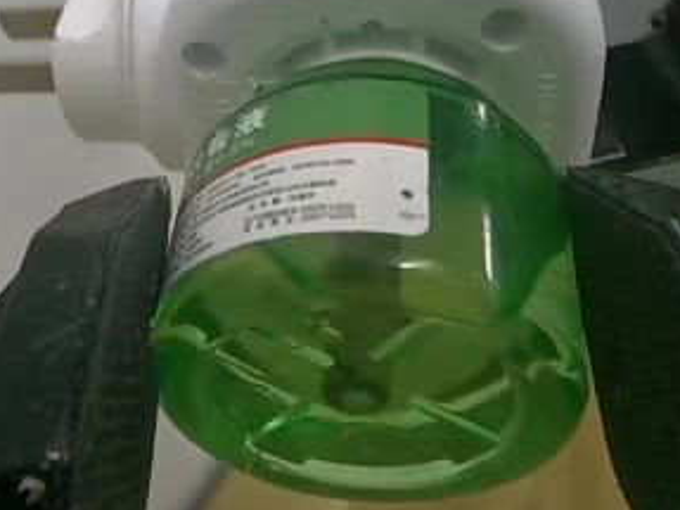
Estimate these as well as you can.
> For a two-finger grasp, how wide is the green liquid bottle at column 368, row 283?
A. 4.8 inches
B. 2.7 inches
C. 8.5 inches
D. 1.5 inches
D
